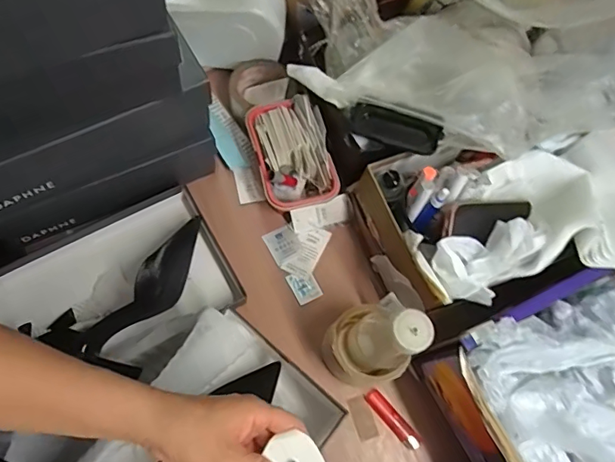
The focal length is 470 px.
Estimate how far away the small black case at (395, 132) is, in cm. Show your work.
Edges: (346, 113), (438, 142)
Actual span ~ 12.0 cm
Span in pixels = sqrt((438 - 346)**2 + (142 - 113)**2) = 96 px
Depth = focal length * actual span / span in pixels = 470 * 12.0 / 96 = 58.8 cm
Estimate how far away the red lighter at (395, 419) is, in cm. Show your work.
Edges: (368, 391), (418, 448)
Actual span ~ 9.3 cm
Span in pixels = sqrt((418 - 368)**2 + (448 - 391)**2) = 76 px
Depth = focal length * actual span / span in pixels = 470 * 9.3 / 76 = 57.5 cm
